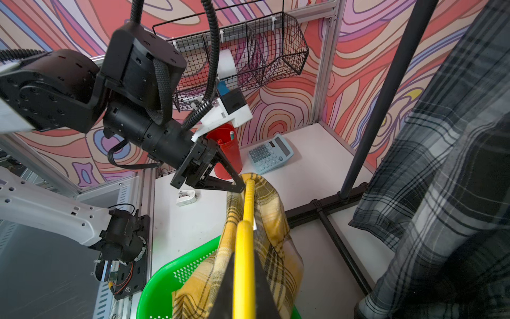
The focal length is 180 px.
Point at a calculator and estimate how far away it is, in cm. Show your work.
Location: (270, 155)
Edges: (253, 165), (288, 144)
Size in the image = √((288 − 253)² + (165 − 144)²) = 41 px
Actual size ≈ 14.7 cm
Depth = focal length × actual size / size in the image = 180 × 14.7 / 41 = 64.5 cm
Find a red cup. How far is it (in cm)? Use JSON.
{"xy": [232, 144], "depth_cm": 54.4}
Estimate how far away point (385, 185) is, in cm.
36.3
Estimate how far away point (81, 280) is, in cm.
46.6
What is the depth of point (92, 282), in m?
0.459
